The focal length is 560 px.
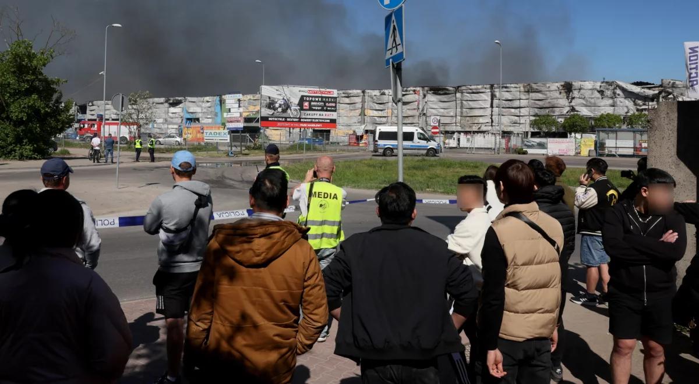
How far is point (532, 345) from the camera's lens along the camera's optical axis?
3.25 meters

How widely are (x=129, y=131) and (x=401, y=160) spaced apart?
188 ft

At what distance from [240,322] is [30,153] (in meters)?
34.8

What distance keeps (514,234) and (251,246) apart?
1492 mm

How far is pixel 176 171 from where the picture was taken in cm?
439

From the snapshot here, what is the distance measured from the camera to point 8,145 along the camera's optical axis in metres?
31.9

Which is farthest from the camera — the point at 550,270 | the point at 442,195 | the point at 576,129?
the point at 576,129

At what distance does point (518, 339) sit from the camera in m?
3.22

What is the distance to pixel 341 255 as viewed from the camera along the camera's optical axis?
2896 millimetres

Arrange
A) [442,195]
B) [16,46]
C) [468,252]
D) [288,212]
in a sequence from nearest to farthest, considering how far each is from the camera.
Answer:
[468,252], [288,212], [442,195], [16,46]

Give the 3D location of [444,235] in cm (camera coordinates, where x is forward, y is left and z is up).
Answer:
(1104, -187, -86)

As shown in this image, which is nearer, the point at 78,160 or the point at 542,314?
the point at 542,314

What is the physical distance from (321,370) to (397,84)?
2.85m

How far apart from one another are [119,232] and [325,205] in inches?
299

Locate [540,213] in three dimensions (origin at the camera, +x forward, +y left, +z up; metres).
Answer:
(3.39, -1.15, -0.13)

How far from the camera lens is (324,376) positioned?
462 centimetres

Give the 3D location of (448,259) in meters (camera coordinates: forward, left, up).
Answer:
(2.82, -0.49, -0.34)

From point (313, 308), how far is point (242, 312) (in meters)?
0.35

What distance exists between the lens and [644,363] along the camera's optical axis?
403 cm

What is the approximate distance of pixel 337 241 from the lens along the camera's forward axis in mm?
5488

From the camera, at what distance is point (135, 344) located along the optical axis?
5.30 meters

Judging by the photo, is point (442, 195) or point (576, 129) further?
point (576, 129)

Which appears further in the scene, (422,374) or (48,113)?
(48,113)
